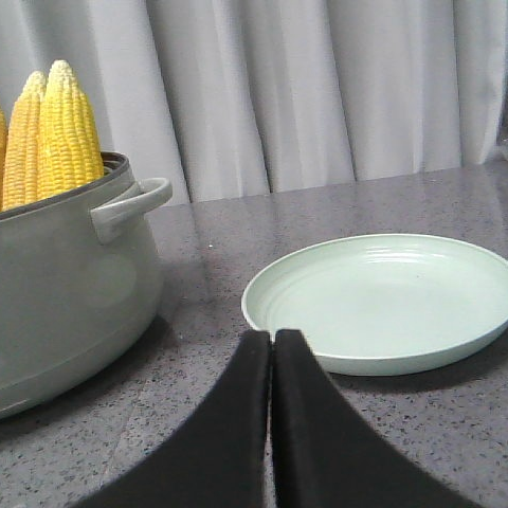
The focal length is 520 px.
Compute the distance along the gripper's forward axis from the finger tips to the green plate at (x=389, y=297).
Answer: Roughly 26.1 cm.
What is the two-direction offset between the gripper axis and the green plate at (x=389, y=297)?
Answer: Right: 9.3 cm, then down: 11.9 cm.
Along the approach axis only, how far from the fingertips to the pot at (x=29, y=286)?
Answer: Roughly 17.6 cm.
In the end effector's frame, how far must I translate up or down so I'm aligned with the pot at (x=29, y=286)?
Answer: Down: 6.6 cm.
